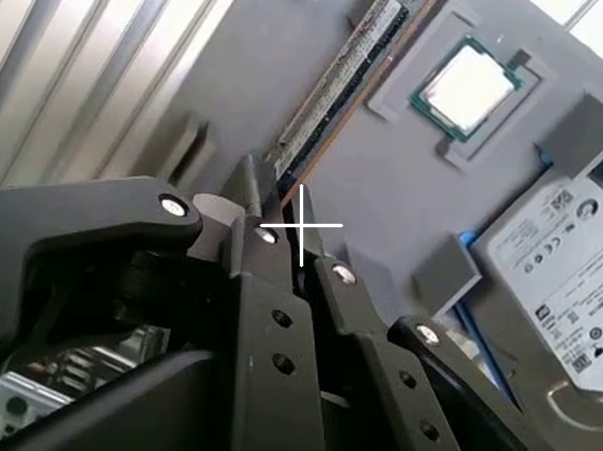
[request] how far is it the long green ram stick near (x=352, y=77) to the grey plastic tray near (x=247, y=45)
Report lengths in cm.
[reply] Roughly 14.6 centimetres.
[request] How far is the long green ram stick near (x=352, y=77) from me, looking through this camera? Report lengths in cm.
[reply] Roughly 13.8 centimetres.
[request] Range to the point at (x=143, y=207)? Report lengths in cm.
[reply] Roughly 10.3 centimetres.
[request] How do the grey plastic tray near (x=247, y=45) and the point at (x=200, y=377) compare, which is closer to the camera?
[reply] The point at (x=200, y=377).
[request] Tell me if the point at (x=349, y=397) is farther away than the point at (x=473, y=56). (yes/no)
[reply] No.
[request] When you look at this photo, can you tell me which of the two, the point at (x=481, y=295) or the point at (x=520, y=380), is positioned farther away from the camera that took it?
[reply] The point at (x=481, y=295).
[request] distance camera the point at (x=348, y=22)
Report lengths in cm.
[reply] Roughly 27.0 centimetres.
